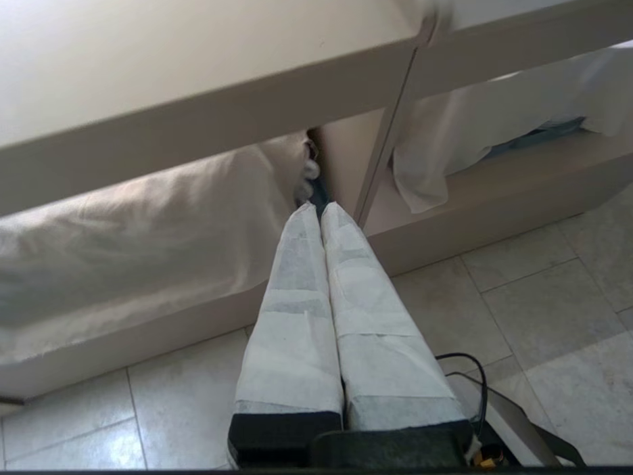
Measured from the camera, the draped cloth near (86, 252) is 69.8 centimetres away.
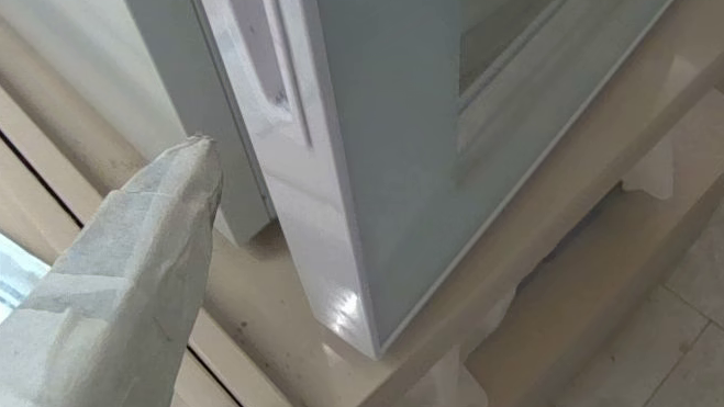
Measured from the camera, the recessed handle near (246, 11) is 18.0 centimetres away.
